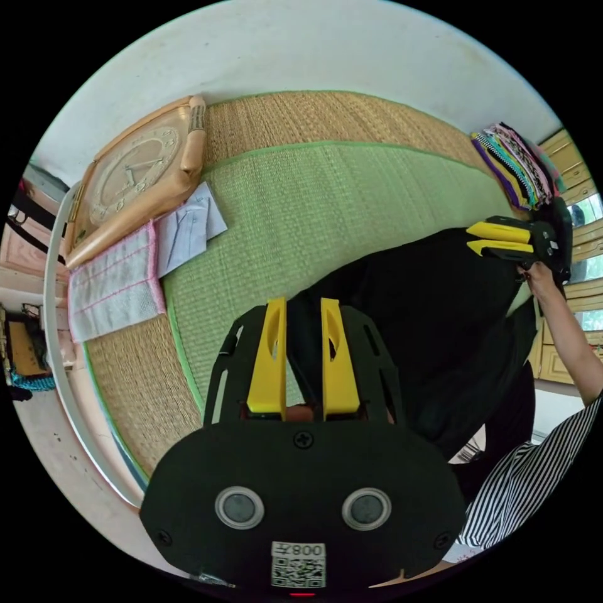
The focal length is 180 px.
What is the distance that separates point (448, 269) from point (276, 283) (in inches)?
12.85

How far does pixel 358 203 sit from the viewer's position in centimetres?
26.8

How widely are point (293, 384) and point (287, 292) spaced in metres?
0.135

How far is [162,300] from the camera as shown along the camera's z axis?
0.221 metres

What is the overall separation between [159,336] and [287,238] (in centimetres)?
26.0

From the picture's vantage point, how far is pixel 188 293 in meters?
0.234

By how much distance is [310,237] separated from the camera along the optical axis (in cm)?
25.7

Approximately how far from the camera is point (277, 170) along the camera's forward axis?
0.254 m

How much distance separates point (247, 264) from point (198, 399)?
22.8 centimetres

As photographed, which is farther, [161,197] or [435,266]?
[435,266]

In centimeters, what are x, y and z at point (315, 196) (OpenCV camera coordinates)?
(1.7, -18.2, 25.9)

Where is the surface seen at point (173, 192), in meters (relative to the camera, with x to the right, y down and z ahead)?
(-0.196, -0.171, 0.187)

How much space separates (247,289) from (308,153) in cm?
27.9

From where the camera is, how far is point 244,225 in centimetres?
24.6

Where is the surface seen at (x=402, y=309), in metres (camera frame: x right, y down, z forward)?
(0.157, 0.004, 0.260)

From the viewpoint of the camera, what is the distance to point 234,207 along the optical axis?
24.4 centimetres

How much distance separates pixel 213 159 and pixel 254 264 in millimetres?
240

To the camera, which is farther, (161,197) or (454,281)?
(454,281)

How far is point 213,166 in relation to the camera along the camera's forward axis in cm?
24.0

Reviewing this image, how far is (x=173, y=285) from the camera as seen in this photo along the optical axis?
0.231 metres
